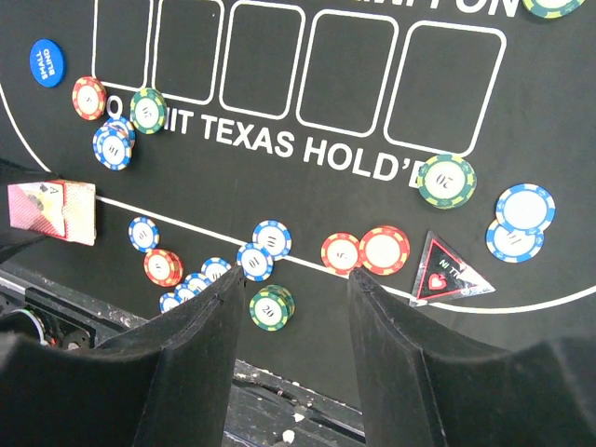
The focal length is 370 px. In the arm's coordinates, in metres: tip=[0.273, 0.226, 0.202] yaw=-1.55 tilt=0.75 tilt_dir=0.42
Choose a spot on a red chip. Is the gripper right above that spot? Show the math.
Red chip: pixel (89, 97)
Spot straight below the gripper: (369, 214)
Error right in the image: about -0.288 m
Error up in the image: about 0.110 m
Image right, in the arm's axes = (cos(yaw), sin(yaw)) = (cos(-1.55), sin(-1.55)) = (0.021, -1.000)
Image up, in the arm's axes = (-sin(yaw), cos(yaw)) = (1.000, 0.021)
Move = error right * image right + error up * image up = -0.288 * (0.021, -1.000) + 0.110 * (1.000, 0.021) = (0.104, 0.290) m
New position = tip + move = (0.273, 0.226) + (0.104, 0.290) = (0.377, 0.516) m
Distance to move = sqrt(0.104^2 + 0.290^2) = 0.308 m
Lined up (within 0.02 m)? 0.308 >= 0.02, so no
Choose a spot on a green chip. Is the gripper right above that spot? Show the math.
Green chip: pixel (148, 110)
Spot straight below the gripper: (369, 214)
Error right in the image: about -0.217 m
Error up in the image: about 0.095 m
Image right, in the arm's axes = (cos(yaw), sin(yaw)) = (cos(-1.55), sin(-1.55)) = (0.021, -1.000)
Image up, in the arm's axes = (-sin(yaw), cos(yaw)) = (1.000, 0.021)
Move = error right * image right + error up * image up = -0.217 * (0.021, -1.000) + 0.095 * (1.000, 0.021) = (0.090, 0.219) m
New position = tip + move = (0.273, 0.226) + (0.090, 0.219) = (0.363, 0.445) m
Distance to move = sqrt(0.090^2 + 0.219^2) = 0.237 m
Lined up (within 0.02 m)? 0.237 >= 0.02, so no
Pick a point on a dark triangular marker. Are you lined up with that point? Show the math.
Dark triangular marker: pixel (450, 276)
Spot straight below the gripper: (369, 214)
Error right in the image: about 0.070 m
Error up in the image: about -0.047 m
Image right, in the arm's axes = (cos(yaw), sin(yaw)) = (cos(-1.55), sin(-1.55)) = (0.021, -1.000)
Image up, in the arm's axes = (-sin(yaw), cos(yaw)) = (1.000, 0.021)
Move = error right * image right + error up * image up = 0.070 * (0.021, -1.000) + (-0.047) * (1.000, 0.021) = (-0.046, -0.071) m
New position = tip + move = (0.273, 0.226) + (-0.046, -0.071) = (0.227, 0.155) m
Distance to move = sqrt((-0.046)^2 + (-0.071)^2) = 0.085 m
Lined up (within 0.02 m)? 0.085 >= 0.02, so no
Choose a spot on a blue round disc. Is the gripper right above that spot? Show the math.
Blue round disc: pixel (45, 61)
Spot straight below the gripper: (369, 214)
Error right in the image: about -0.360 m
Error up in the image: about 0.154 m
Image right, in the arm's axes = (cos(yaw), sin(yaw)) = (cos(-1.55), sin(-1.55)) = (0.021, -1.000)
Image up, in the arm's axes = (-sin(yaw), cos(yaw)) = (1.000, 0.021)
Move = error right * image right + error up * image up = -0.360 * (0.021, -1.000) + 0.154 * (1.000, 0.021) = (0.146, 0.363) m
New position = tip + move = (0.273, 0.226) + (0.146, 0.363) = (0.419, 0.589) m
Distance to move = sqrt(0.146^2 + 0.363^2) = 0.391 m
Lined up (within 0.02 m)? 0.391 >= 0.02, so no
